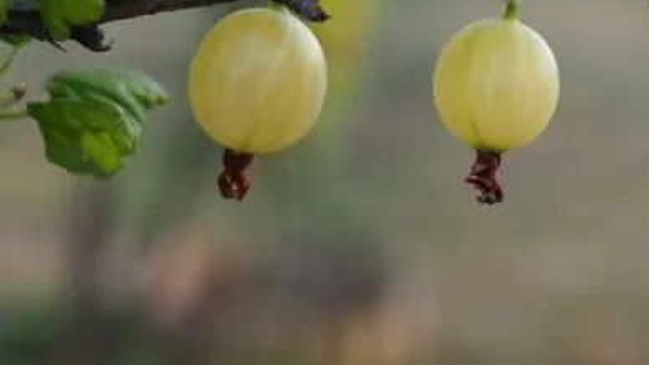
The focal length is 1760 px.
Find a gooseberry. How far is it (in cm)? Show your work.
Location: (256, 87)
Edges: (226, 198), (276, 9)
Apparent size = sqrt((276 - 226)^2 + (198 - 9)^2) = 196 px
Real size: about 2.5 cm
Depth = focal length * real size / apparent size = 1760 * 2.5 / 196 = 22.4 cm
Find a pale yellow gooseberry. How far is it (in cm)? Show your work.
Location: (495, 92)
Edges: (484, 201), (502, 19)
Apparent size = sqrt((502 - 484)^2 + (201 - 19)^2) = 183 px
Real size: about 2.3 cm
Depth = focal length * real size / apparent size = 1760 * 2.3 / 183 = 22.1 cm
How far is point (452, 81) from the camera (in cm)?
22.5
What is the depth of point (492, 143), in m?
0.23
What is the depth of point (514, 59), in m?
0.22
